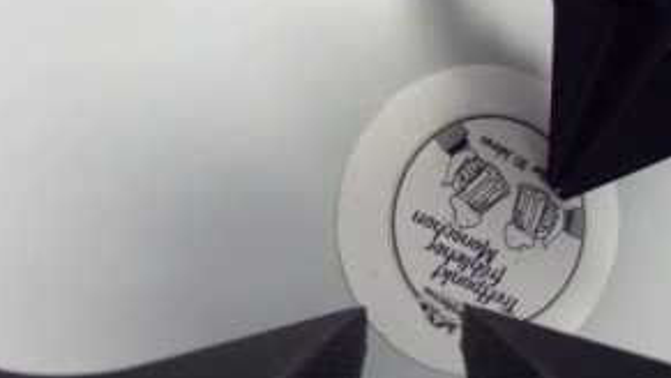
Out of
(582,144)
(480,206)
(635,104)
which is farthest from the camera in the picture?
(480,206)

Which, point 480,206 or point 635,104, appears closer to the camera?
point 635,104

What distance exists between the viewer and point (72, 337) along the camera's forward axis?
5.63 inches

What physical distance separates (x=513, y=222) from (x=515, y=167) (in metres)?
0.02

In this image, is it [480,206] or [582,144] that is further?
[480,206]

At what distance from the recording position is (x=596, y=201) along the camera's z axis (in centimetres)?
17.1

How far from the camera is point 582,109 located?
0.13 meters

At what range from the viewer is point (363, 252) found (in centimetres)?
15.7

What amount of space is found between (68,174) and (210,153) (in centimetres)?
4.6

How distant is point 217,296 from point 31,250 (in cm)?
6.2

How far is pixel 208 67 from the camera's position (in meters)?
0.15

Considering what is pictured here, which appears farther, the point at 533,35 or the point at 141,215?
the point at 533,35

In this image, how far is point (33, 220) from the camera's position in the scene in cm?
14.3

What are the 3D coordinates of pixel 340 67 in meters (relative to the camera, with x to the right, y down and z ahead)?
(0.001, -0.037, 0.159)

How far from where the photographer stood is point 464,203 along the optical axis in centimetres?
16.3

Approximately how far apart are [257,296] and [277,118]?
5.3cm

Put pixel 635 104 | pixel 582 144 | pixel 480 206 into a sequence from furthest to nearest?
pixel 480 206 > pixel 582 144 > pixel 635 104

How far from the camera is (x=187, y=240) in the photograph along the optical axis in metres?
0.15

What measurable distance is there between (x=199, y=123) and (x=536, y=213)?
4.42 inches

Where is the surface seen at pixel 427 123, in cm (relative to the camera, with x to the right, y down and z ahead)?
(2.9, -2.1, 16.2)

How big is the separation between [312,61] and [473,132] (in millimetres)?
56

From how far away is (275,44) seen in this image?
15.6 centimetres

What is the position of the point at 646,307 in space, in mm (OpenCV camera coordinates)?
(119, 47, 173)
